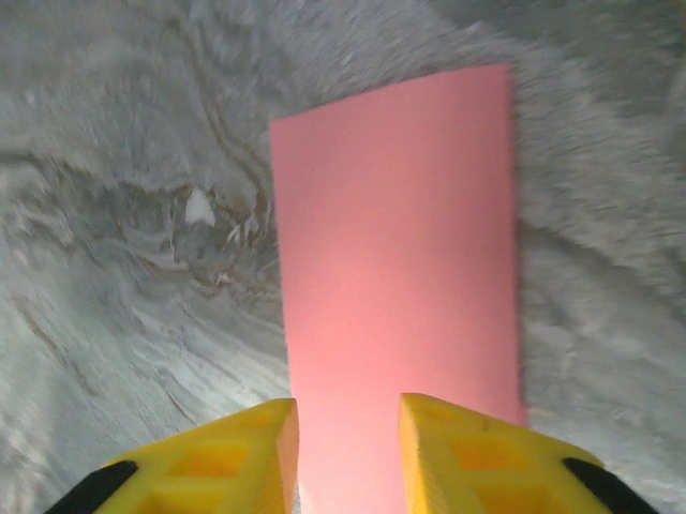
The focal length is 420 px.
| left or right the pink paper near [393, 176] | right |
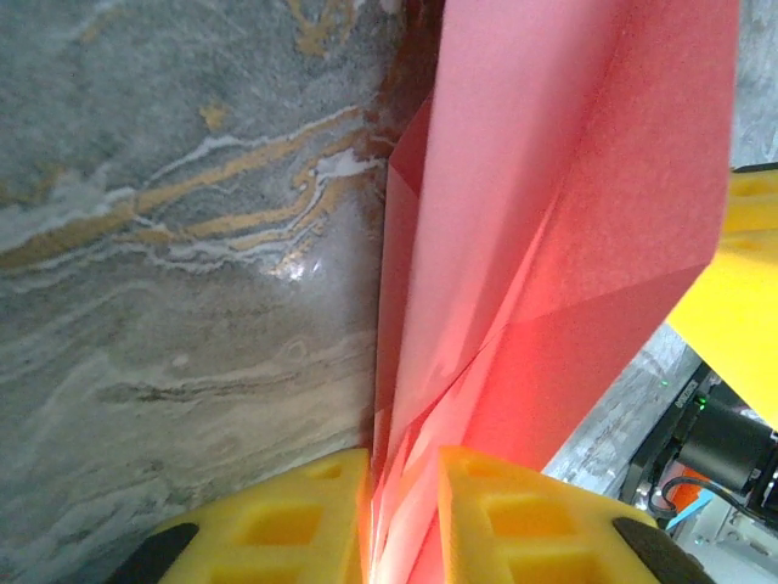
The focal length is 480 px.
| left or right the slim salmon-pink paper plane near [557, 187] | right |
